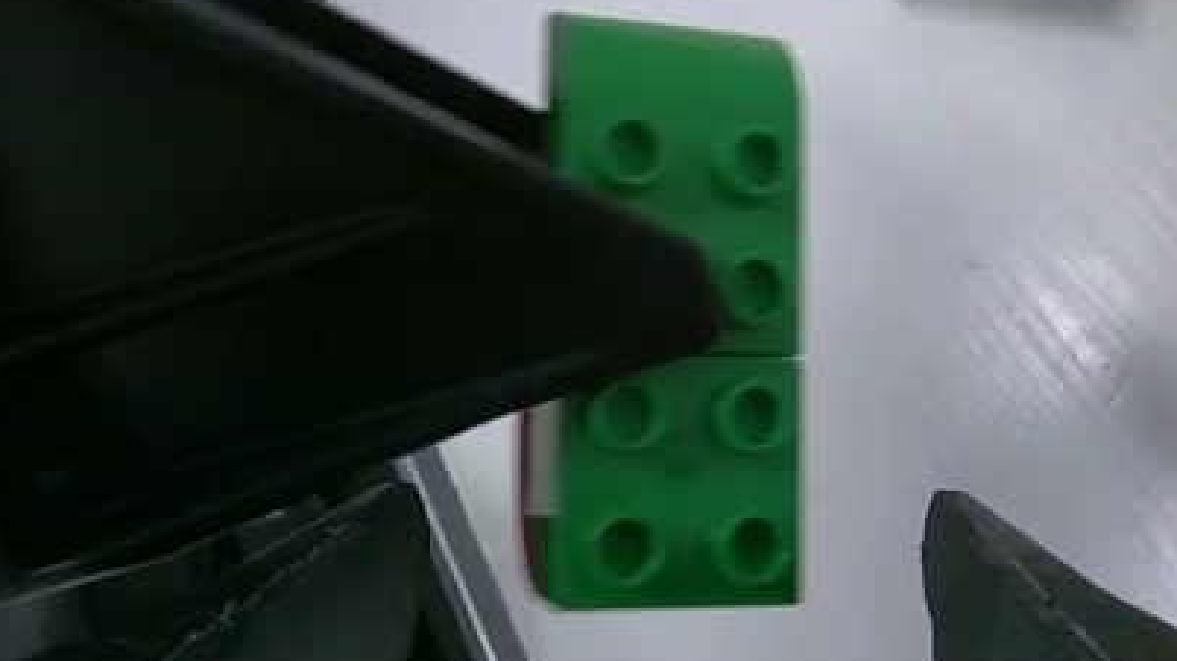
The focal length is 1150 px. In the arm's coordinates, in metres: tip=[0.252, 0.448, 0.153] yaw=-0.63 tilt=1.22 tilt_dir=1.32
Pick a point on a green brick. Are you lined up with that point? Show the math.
Green brick: pixel (677, 457)
Going straight down, the gripper lands at: (669, 514)
Gap right in the image ≈ 0.010 m
Gap up in the image ≈ 0.006 m
Image right, in the arm's axes = (cos(yaw), sin(yaw)) = (cos(-0.63), sin(-0.63)) = (0.808, -0.589)
Image up, in the arm's axes = (-sin(yaw), cos(yaw)) = (0.589, 0.808)
Move = gap right × image right + gap up × image up = 0.010 × (0.808, -0.589) + 0.006 × (0.589, 0.808) = (0.012, -0.001) m
Target = tip + move = (0.252, 0.448) + (0.012, -0.001) = (0.264, 0.447) m
Distance to move = √(0.012² + (-0.001)²) = 0.012 m
Lined up (within 0.02 m)? 0.012 < 0.02, so yes
